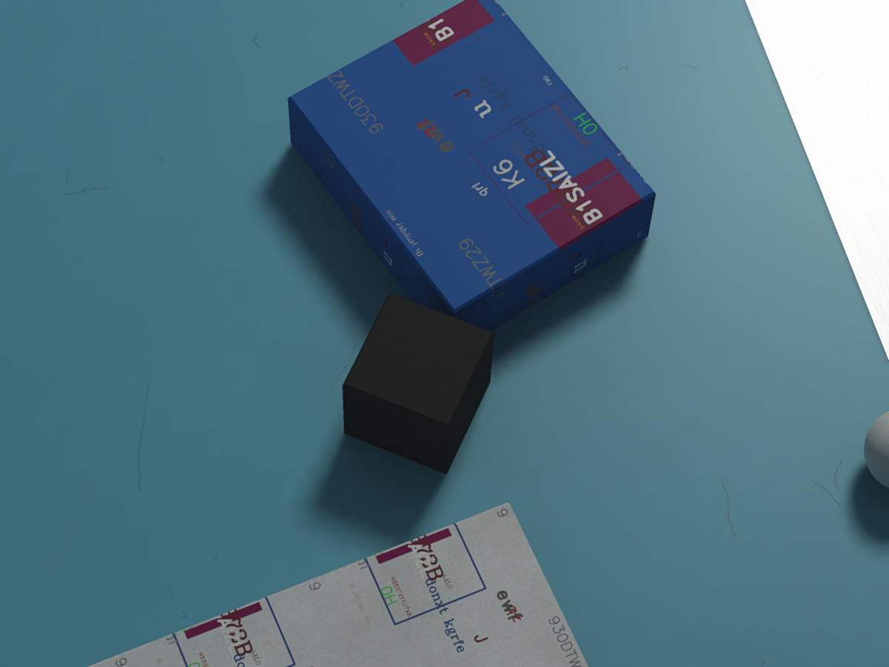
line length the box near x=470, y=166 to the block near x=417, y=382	80 millimeters
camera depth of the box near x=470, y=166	776 millimeters
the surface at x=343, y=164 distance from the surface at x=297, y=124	27 millimeters
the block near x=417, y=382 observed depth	734 millimeters
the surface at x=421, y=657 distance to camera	719 millimeters
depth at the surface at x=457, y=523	740 millimeters
